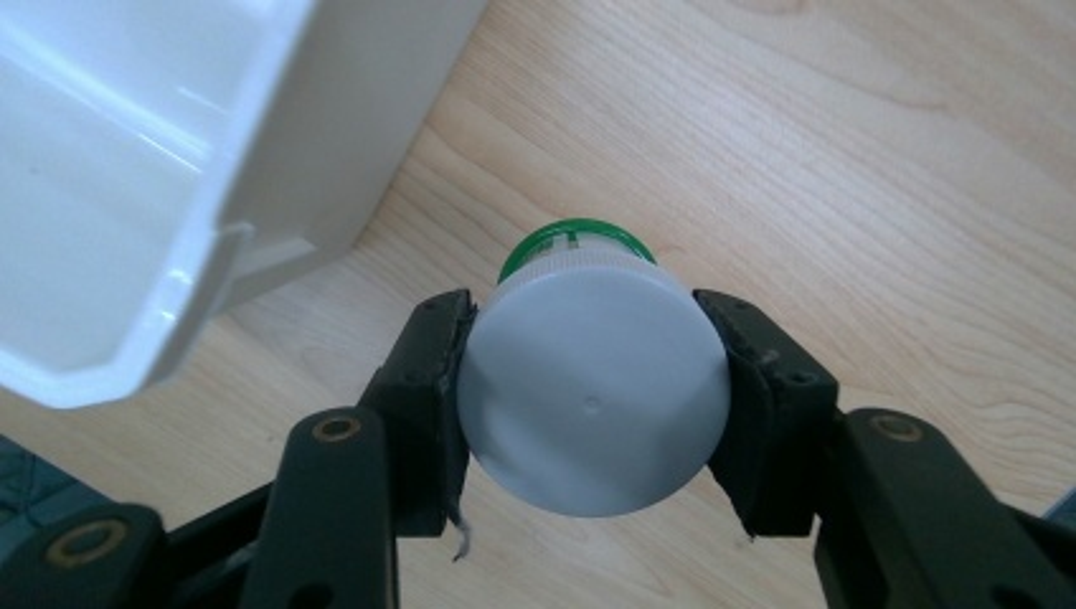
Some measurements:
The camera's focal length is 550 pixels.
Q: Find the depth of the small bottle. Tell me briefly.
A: The depth at the small bottle is 3in.
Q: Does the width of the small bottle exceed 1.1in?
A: Yes.
